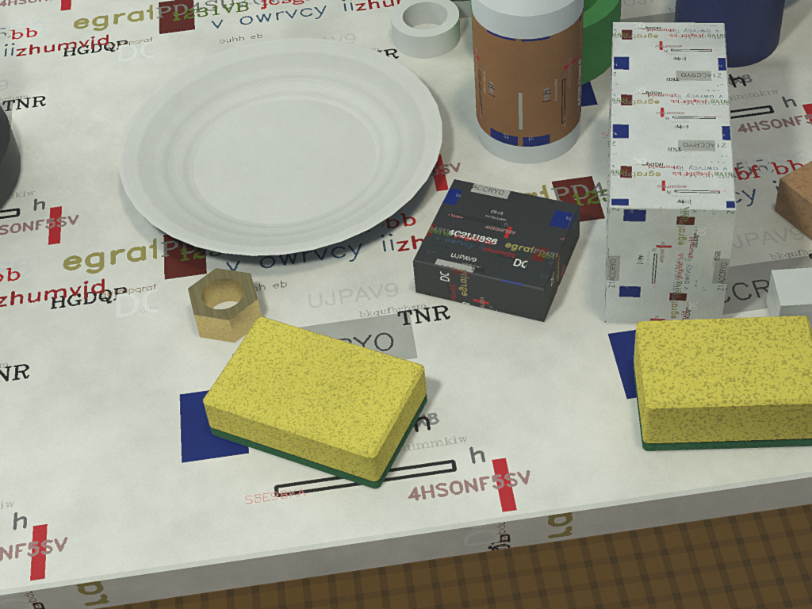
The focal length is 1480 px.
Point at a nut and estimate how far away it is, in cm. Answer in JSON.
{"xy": [218, 293], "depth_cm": 89.2}
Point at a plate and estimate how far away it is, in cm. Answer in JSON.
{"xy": [280, 146], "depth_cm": 98.6}
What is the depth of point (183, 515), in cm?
79.6
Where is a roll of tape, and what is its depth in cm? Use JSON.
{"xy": [425, 38], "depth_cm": 103.1}
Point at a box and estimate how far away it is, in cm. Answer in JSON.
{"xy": [668, 173], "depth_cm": 81.0}
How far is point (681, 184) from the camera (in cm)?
80.4
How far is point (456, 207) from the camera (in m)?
0.899
